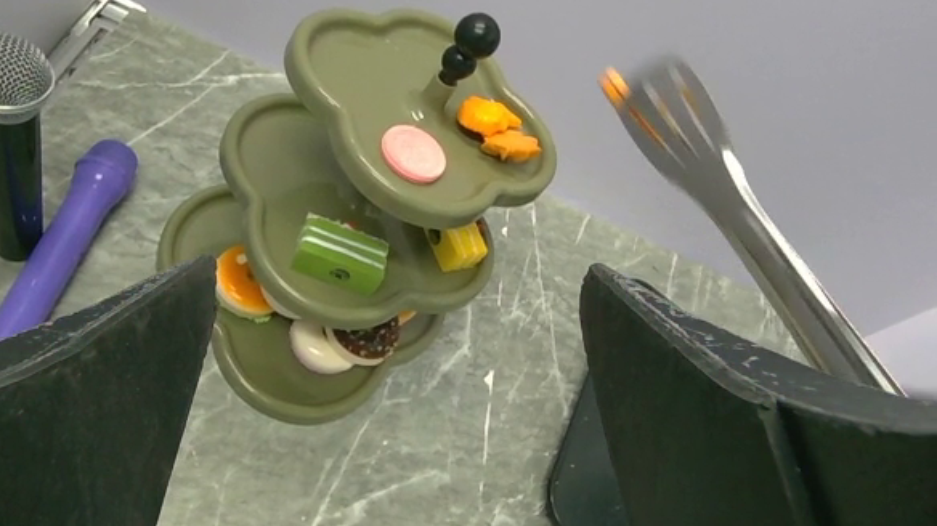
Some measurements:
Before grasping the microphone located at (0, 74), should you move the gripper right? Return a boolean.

false

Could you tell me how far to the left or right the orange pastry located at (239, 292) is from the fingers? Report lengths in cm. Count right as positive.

-15.3

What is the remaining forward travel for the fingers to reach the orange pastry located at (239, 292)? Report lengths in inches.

7.9

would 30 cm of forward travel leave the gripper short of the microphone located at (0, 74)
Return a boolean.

false

